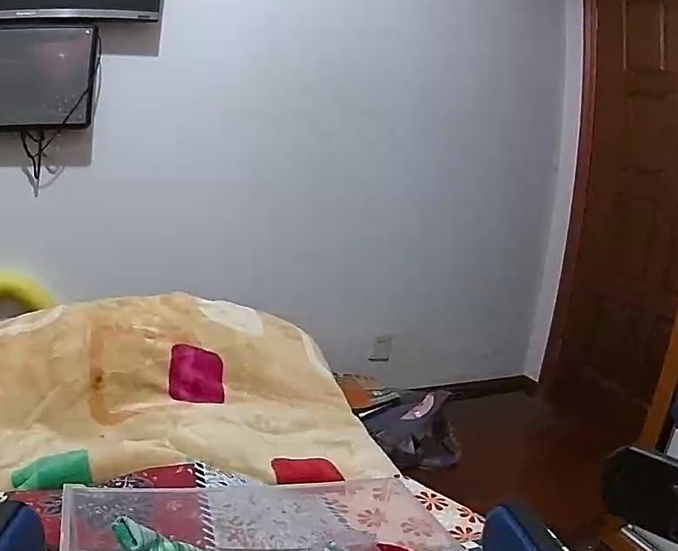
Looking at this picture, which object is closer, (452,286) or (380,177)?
(380,177)

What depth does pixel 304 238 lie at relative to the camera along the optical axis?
1735mm

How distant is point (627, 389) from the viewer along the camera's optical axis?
187.9 centimetres

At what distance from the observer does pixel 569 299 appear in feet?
7.28

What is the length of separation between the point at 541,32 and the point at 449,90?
63.9 centimetres

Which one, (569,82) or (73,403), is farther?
(569,82)

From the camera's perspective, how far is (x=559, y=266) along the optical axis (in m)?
2.28

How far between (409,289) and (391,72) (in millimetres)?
783

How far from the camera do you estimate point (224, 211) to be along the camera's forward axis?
1589 millimetres

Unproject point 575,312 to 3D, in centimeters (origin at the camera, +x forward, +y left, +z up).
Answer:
(217.6, -102.9, -13.0)

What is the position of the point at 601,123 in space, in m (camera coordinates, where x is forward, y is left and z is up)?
(2.044, -1.125, 0.672)

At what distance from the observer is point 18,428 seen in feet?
1.94

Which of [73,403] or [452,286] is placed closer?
[73,403]

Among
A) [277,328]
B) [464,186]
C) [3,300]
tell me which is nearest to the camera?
[277,328]

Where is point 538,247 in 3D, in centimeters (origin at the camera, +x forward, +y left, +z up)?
(228.2, -88.8, 14.2)

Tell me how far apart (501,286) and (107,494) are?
82.16 inches

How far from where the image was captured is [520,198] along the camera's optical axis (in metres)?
2.16

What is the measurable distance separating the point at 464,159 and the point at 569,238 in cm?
64.7

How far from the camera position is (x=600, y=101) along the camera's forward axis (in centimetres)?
203.7

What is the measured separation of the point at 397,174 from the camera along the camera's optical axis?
1.85 m

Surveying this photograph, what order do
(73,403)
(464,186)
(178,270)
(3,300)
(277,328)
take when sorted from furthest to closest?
(464,186)
(178,270)
(3,300)
(277,328)
(73,403)

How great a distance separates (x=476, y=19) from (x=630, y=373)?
57.86 inches

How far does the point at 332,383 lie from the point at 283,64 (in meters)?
1.09
